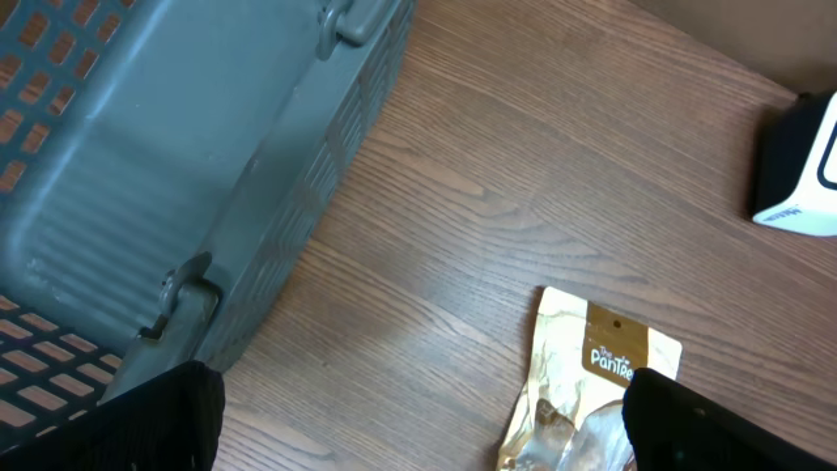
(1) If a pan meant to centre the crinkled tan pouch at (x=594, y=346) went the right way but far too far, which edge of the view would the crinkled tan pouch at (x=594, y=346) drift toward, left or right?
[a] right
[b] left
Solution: b
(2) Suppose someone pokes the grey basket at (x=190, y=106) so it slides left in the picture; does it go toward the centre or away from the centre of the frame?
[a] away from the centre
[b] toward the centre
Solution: a
